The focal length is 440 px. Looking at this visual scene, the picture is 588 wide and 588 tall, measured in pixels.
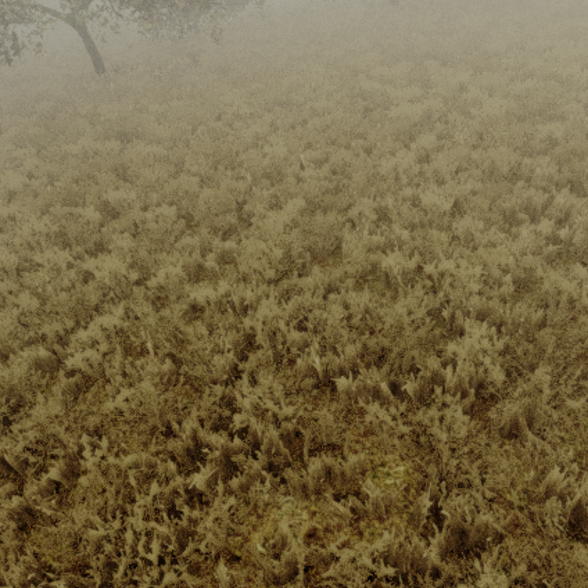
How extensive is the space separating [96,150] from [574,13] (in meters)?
14.9

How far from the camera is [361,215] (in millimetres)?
6155

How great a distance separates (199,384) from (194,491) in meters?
1.11

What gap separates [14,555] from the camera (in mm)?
3161

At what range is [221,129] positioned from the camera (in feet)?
29.1

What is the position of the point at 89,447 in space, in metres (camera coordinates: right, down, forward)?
(-1.66, 1.22, 3.61)

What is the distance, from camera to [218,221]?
6220 millimetres

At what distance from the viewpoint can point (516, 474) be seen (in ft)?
11.7

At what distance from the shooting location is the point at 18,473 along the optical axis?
394cm

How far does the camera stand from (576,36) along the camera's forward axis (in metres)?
11.8

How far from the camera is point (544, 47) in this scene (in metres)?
11.6

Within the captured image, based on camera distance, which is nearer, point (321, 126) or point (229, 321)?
point (229, 321)

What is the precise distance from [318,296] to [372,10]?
20.3 metres

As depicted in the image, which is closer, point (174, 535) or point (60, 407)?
point (174, 535)

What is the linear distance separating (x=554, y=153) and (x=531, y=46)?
697cm

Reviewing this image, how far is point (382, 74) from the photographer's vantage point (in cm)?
1109

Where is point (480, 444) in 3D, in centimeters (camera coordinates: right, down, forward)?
(146, 117, 377)

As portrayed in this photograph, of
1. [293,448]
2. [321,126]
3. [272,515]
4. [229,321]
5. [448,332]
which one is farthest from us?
[321,126]

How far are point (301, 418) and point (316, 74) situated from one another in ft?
36.5

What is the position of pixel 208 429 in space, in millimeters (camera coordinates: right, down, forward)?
(-742, 1137, 3879)

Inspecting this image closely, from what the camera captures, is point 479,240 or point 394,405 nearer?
point 394,405

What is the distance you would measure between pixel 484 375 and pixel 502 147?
389cm

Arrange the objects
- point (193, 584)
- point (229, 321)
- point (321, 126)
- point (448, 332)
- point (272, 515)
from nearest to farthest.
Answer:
point (193, 584), point (272, 515), point (229, 321), point (448, 332), point (321, 126)
